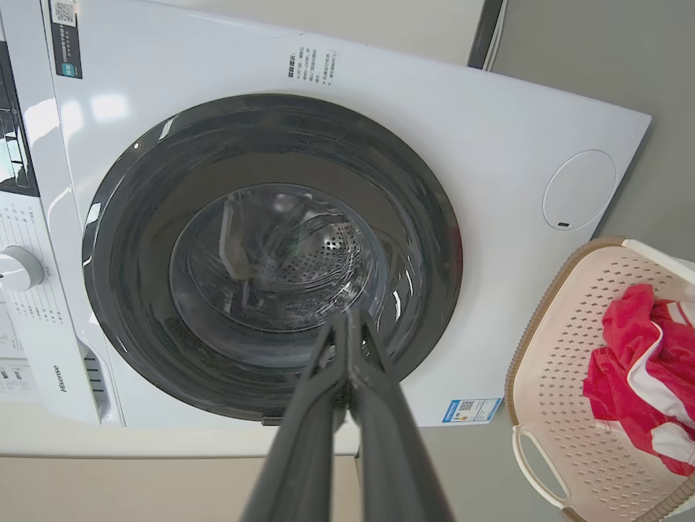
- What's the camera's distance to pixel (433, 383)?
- 0.635 meters.
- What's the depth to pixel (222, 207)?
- Depth: 0.450 meters.
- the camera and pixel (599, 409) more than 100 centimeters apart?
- no
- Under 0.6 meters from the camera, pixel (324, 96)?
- yes
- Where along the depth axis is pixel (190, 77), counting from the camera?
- Depth: 0.355 meters.
